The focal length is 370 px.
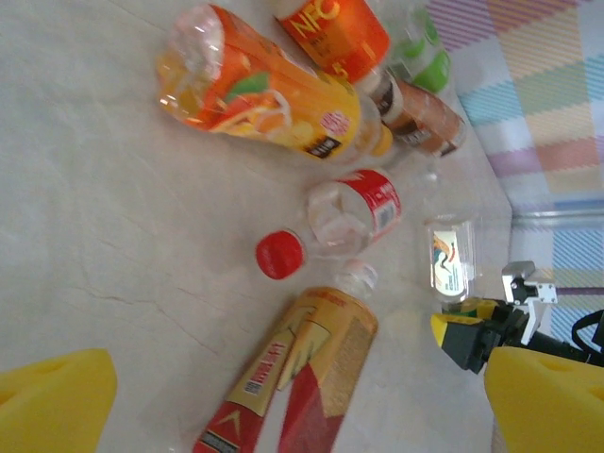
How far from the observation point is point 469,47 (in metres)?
0.532

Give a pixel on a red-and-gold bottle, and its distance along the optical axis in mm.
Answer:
(293, 377), 224 mm

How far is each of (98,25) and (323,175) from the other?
198 millimetres

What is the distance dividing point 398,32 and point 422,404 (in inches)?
17.20

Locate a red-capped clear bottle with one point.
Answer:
(349, 212)

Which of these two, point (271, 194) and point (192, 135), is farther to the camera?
point (271, 194)

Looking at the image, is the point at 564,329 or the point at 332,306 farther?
the point at 564,329

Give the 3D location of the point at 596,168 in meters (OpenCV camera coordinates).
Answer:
(0.560, -0.111, 0.683)

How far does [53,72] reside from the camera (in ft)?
0.586

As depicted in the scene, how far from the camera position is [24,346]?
0.546ft

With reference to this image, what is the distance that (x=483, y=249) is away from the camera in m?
0.681

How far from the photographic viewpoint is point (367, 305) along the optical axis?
1.252 feet

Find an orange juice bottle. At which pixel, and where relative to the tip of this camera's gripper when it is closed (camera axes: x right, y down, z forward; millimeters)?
(265, 94), offset (-18, -108, 110)

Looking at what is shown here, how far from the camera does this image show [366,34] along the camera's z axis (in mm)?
284

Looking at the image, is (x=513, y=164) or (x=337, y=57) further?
(x=513, y=164)

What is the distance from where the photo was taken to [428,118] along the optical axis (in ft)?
1.272

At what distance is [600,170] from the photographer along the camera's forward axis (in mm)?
685

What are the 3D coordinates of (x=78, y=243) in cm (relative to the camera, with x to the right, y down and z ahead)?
(-10.9, 0.8, 18.5)

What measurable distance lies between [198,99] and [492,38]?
49.8 cm

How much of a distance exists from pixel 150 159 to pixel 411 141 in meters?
0.294
